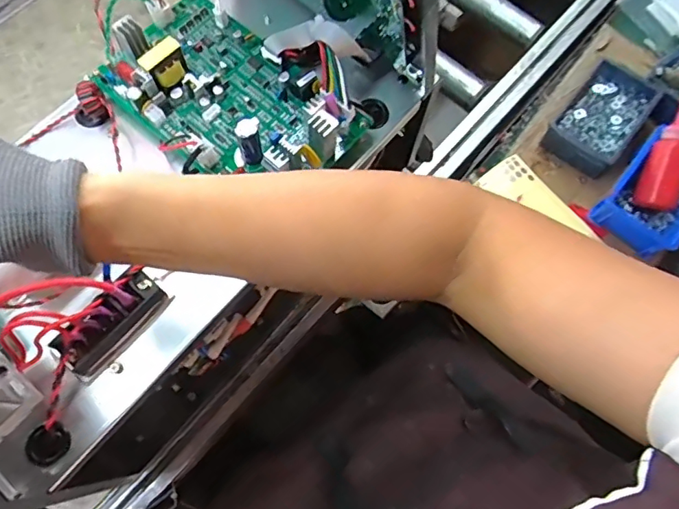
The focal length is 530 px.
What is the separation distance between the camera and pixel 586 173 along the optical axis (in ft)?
2.31

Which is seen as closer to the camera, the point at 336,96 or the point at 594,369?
the point at 594,369

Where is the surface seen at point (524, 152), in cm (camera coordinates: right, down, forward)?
(25.3, -13.9, 72.5)

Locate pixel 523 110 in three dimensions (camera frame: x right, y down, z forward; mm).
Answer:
(256, -200, 737)

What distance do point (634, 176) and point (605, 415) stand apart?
521mm

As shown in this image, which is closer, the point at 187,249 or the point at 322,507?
the point at 187,249

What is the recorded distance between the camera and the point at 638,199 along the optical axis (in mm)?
691

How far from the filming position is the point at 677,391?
0.21 metres

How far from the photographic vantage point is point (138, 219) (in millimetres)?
250

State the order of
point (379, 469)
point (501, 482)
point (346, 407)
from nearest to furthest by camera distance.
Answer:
1. point (501, 482)
2. point (379, 469)
3. point (346, 407)

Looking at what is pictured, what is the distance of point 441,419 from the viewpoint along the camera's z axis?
55.7 centimetres

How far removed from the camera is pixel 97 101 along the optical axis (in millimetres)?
430

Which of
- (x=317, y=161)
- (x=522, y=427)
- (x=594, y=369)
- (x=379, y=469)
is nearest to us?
(x=594, y=369)

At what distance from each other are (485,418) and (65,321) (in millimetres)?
392

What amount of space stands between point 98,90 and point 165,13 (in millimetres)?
87

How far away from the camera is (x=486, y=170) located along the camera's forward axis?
0.71 metres

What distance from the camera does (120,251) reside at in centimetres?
25.8

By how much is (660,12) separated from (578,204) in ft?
1.27

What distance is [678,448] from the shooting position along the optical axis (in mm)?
217

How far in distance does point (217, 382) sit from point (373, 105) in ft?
1.20

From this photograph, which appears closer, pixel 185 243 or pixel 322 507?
pixel 185 243

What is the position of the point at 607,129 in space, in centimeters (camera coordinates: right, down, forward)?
(36.3, -16.9, 71.8)

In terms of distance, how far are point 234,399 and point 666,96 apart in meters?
0.70
